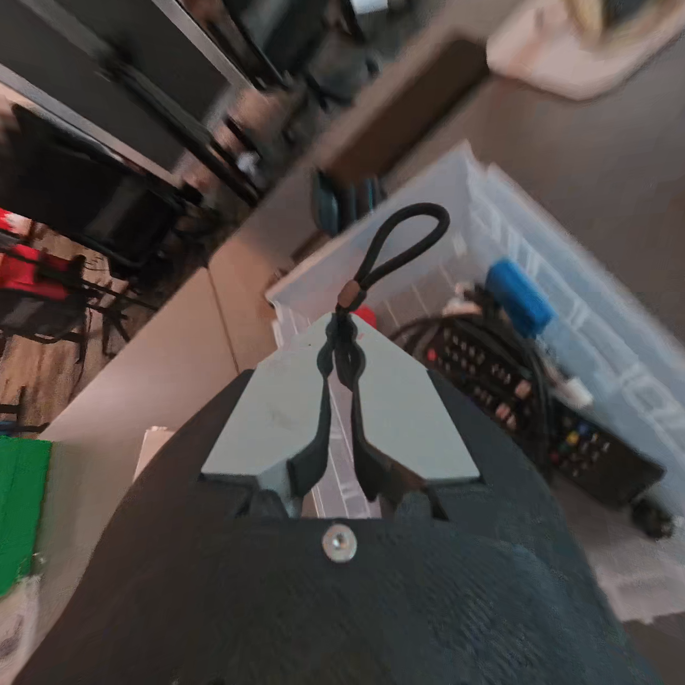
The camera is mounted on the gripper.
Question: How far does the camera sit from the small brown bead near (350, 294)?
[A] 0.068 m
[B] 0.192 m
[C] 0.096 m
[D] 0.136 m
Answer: D

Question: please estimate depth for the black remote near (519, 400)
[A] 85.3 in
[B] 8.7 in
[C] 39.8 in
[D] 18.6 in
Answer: B

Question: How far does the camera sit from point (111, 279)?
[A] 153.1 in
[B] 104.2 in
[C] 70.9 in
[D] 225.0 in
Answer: B

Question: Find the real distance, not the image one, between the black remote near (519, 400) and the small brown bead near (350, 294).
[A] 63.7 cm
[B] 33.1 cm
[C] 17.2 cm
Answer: C

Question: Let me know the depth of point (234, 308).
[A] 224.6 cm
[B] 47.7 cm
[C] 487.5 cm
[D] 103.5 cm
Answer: B

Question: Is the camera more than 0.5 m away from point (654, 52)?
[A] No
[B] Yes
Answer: A

